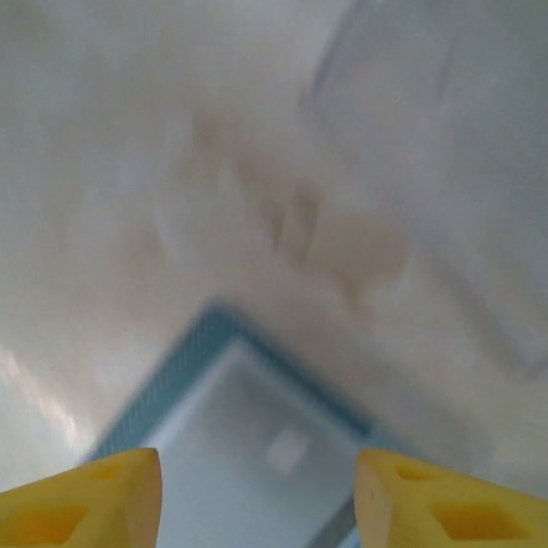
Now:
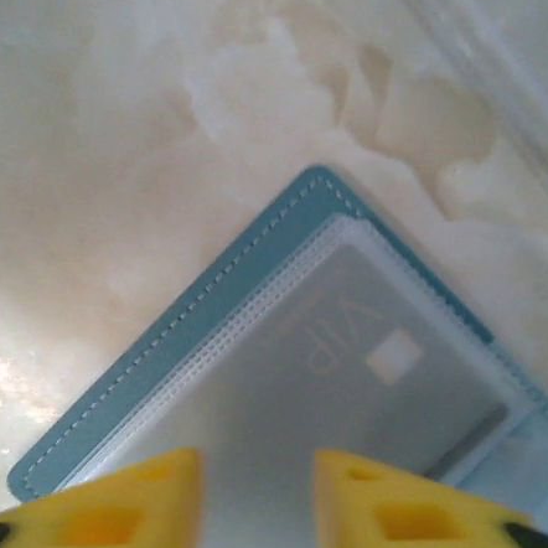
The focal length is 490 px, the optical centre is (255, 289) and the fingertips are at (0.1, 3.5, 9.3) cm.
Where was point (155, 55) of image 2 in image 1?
[134, 204]
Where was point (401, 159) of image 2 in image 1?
[326, 277]
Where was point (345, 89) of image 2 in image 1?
[282, 223]
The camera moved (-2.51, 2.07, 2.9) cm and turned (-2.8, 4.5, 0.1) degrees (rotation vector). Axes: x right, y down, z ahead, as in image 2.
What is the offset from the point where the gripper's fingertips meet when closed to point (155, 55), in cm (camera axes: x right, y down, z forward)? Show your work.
Same point in image 1: (134, 204)
Lens distortion: small
With the camera's turn undone = (134, 204) rotated by (2.8, -4.5, -0.1) degrees = (91, 177)
Parallax in y = 177 − 55 = 122 px
Pixels from centre = 177 − 289 = -112 px
Depth = (focal length × move down − pixels from centre × move ahead) ÷ parallax = (490 × 2.07 − (-112) × 2.9) ÷ 122 = (1014.3 − (-324.8)) ÷ 122 = 1339.1 ÷ 122 = 11.0 cm
Right of the camera = (x − centre x) × depth ÷ focal length = (155 − 255) × 11.0 ÷ 490 = -2.2 cm
Down from the camera = (y − centre y) × depth ÷ focal length = (55 − 289) × 11.0 ÷ 490 = -5.3 cm
Offset = (right, down, depth) − fingertips = (-2.2, -5.3, 11.0) − (0.1, 3.5, 9.3) = (-2.3, -8.8, 1.7) cm
If I closed now, would that point be between the fingertips? no
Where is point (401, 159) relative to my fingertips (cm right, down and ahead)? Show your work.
Same point in image 1: (326, 277)
Lens distortion: small
With the camera's turn undone = (326, 277) rotated by (2.8, -4.5, -0.1) degrees = (287, 253)
Parallax in x = 287 − 401 = -114 px
Pixels from centre = 287 − 255 = 32 px
Depth = (focal length × move right − pixels from centre × move ahead) ÷ parallax = (490 × (-2.51) − 32 × 2.9) ÷ (-114) = (-1229.9 − 92.8) ÷ (-114) = -1322.7 ÷ (-114) = 11.6 cm
Right of the camera = (x − centre x) × depth ÷ focal length = (401 − 255) × 11.6 ÷ 490 = 3.5 cm
Down from the camera = (y − centre y) × depth ÷ focal length = (159 − 289) × 11.6 ÷ 490 = -3.1 cm
Offset = (right, down, depth) − fingertips = (3.5, -3.1, 11.6) − (0.1, 3.5, 9.3) = (3.4, -6.6, 2.3) cm
If I closed now, would that point be between the fingertips? no
